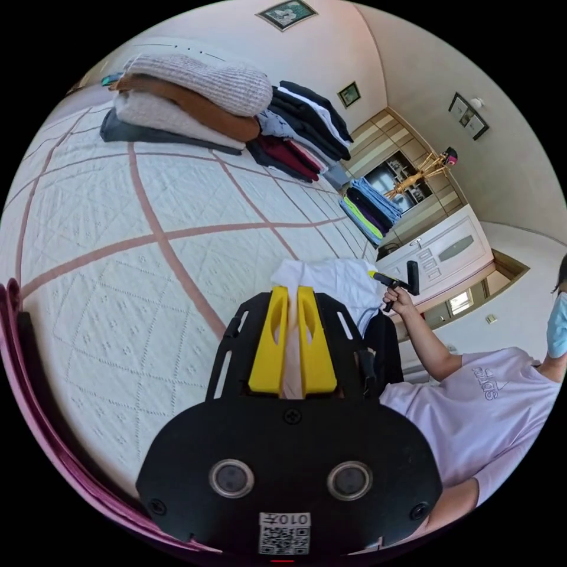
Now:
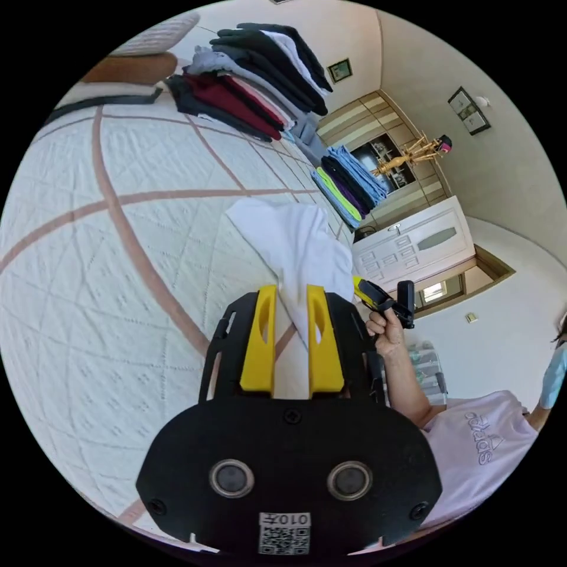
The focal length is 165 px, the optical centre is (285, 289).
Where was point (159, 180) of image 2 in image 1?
[279, 216]
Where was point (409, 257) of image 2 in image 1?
[431, 269]
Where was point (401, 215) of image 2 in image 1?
[421, 230]
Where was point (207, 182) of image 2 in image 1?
[296, 219]
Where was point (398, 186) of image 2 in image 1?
[417, 201]
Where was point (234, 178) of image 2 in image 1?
[304, 215]
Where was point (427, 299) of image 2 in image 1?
[455, 311]
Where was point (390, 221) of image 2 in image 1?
[412, 236]
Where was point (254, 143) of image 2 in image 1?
[302, 186]
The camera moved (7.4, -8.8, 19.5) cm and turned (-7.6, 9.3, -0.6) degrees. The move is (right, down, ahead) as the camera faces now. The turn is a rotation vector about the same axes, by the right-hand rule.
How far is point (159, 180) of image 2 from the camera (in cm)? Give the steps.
Match in image 1: (279, 216)
Lens distortion: too large to triangulate
Depth by eye: about 12.6 cm
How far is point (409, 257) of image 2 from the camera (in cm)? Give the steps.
Match in image 1: (431, 269)
Lens distortion: too large to triangulate
Depth by eye: about 207.0 cm
